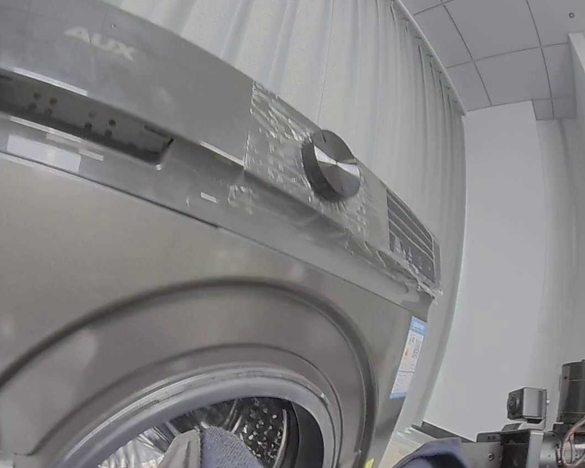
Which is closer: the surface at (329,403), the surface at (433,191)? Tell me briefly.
The surface at (329,403), I think.

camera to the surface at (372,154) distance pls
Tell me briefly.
The camera is 1.46 m from the surface at (372,154).

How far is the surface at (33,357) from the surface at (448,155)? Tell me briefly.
Close to 2.74 m.

